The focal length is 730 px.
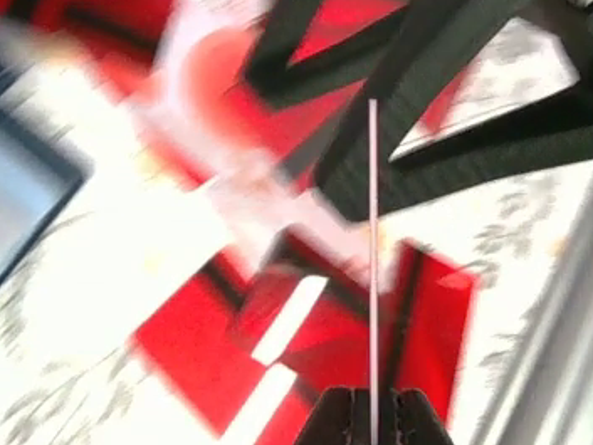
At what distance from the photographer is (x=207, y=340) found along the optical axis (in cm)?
29.0

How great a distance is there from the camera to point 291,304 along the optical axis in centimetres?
31.2

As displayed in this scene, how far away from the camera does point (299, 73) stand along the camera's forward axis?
0.201m

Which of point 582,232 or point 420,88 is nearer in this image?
point 420,88

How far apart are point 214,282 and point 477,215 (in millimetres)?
155

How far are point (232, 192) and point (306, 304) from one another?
5.8 cm

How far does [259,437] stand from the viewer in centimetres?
29.6

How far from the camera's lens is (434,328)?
0.350 metres

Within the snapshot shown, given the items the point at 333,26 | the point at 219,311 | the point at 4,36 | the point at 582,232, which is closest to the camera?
the point at 4,36

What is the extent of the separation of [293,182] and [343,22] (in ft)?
0.284

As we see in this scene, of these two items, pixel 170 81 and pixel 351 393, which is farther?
pixel 170 81

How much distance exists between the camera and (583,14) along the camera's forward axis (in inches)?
5.04

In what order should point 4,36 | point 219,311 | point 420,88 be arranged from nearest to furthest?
point 420,88 → point 4,36 → point 219,311

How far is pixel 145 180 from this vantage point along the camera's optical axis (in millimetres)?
287

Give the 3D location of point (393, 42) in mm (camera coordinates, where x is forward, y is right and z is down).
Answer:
(137, 19, -35)

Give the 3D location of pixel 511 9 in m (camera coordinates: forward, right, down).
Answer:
(0.124, 0.038, -0.038)

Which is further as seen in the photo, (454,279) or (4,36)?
(454,279)

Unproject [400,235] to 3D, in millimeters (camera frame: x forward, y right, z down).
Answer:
(348, 50, 6)

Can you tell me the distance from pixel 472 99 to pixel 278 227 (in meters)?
0.146

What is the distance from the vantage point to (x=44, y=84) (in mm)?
273

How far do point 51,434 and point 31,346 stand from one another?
0.098 ft

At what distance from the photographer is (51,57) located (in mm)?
275

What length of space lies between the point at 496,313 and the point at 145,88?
0.684 feet
